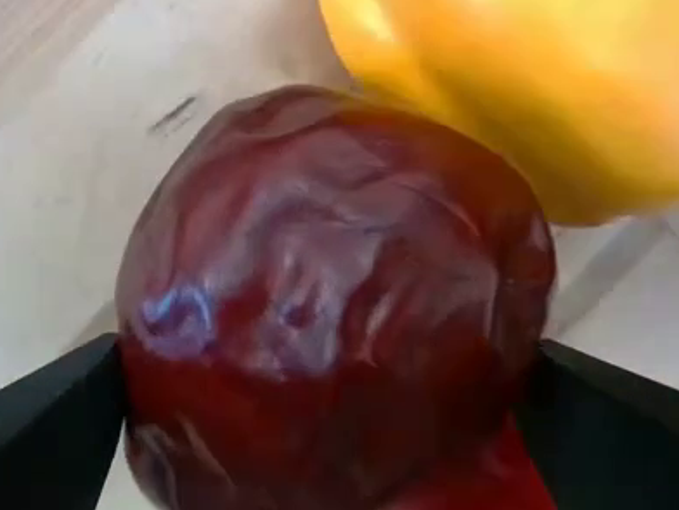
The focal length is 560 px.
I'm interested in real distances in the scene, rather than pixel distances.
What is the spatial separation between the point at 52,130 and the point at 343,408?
0.318 feet

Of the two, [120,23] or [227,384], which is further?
[120,23]

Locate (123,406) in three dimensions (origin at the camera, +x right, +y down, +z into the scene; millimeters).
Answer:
(-39, 27, 97)

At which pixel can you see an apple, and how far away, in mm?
(331, 313), 79 mm

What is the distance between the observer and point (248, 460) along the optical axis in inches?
3.27

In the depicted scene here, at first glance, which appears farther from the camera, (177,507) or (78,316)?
(78,316)

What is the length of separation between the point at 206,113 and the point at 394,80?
4.9cm

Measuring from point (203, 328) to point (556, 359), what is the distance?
5.7cm

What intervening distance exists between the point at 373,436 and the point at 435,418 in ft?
0.033

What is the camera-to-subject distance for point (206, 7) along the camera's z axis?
13.2cm

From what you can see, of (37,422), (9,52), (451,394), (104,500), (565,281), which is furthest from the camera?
(565,281)

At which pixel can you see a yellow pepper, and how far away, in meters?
(577, 63), 0.091 meters

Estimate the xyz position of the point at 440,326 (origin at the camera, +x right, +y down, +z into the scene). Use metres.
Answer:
(0.014, 0.010, 0.084)

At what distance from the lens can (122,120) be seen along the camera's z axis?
0.131 meters

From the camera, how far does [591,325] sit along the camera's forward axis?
0.578 ft

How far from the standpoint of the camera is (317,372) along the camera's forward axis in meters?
0.079

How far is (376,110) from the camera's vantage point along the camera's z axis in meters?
0.093

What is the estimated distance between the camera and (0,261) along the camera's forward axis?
0.128 meters

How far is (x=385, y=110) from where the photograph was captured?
9.4cm
